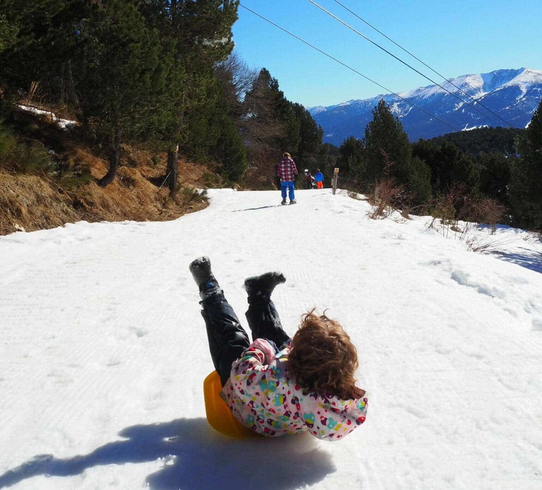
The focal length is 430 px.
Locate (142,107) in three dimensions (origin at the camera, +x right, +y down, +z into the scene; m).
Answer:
(-2.67, -2.86, 8.87)

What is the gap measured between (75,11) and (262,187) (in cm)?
1896

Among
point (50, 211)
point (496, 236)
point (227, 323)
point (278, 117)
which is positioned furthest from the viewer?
point (278, 117)

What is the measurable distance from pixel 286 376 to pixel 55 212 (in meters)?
6.62

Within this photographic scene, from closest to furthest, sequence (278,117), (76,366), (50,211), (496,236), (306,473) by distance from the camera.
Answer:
(306,473), (76,366), (50,211), (496,236), (278,117)

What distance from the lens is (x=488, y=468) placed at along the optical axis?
208cm

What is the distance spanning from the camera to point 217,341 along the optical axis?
254 centimetres

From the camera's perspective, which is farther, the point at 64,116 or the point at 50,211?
the point at 64,116

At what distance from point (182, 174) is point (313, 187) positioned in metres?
11.1

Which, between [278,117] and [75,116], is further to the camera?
[278,117]

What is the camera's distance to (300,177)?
3662cm

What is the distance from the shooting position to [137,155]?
1342 cm

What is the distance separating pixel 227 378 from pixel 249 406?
0.23 metres

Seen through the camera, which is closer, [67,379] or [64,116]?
[67,379]

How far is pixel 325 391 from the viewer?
2.02m

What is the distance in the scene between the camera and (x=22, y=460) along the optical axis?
2127 mm

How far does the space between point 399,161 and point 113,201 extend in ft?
60.8

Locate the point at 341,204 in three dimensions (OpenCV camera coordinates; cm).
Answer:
(196, -112, 1183)

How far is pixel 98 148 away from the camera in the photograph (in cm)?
1106

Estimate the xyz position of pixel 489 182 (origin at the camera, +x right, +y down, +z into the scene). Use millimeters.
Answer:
(20772, -5968, 40469)

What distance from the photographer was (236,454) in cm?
225

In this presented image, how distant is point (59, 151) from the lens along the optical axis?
9781mm

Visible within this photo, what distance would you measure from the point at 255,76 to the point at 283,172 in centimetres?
2253
